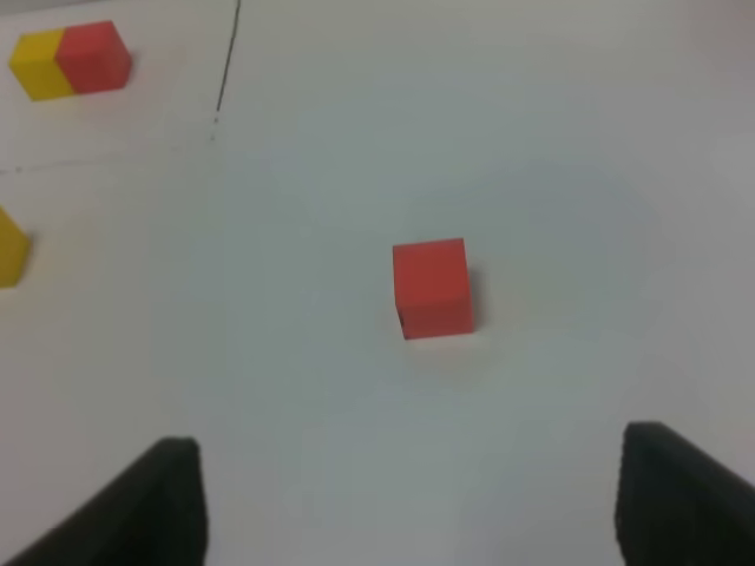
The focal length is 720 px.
- Do you know how wide the red cube is? Roughly is fine.
- 4 cm
